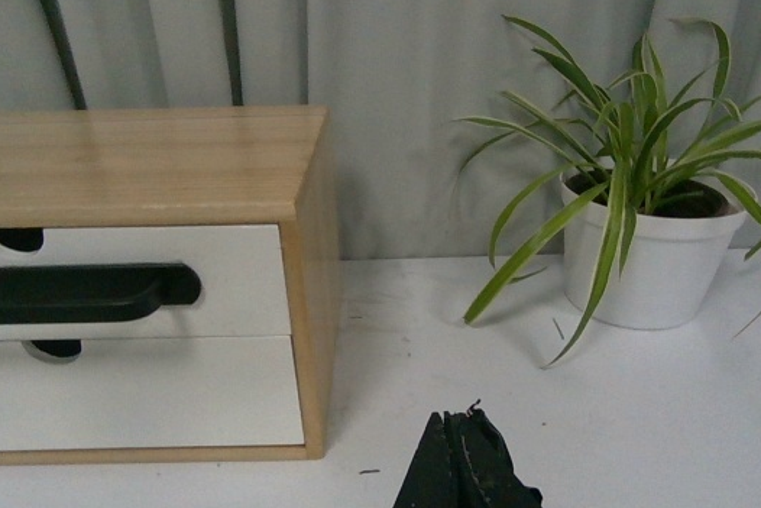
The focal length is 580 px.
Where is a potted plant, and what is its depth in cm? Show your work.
Position in the image: (637, 193)
Opposite edges: (649, 327), (654, 50)
Span in the image = sqrt((654 - 649)^2 + (327 - 50)^2) = 277 px
True span: about 26.9 cm
Distance = focal length * true span / span in the image = 580 * 26.9 / 277 = 56.3 cm
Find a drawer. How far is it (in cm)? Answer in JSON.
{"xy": [133, 392], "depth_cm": 39.4}
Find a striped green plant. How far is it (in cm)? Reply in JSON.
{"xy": [615, 139], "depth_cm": 52.2}
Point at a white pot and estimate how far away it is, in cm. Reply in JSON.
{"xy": [676, 252], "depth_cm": 50.4}
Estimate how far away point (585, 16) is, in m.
0.556
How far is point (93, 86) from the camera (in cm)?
56.7
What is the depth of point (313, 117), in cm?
50.6
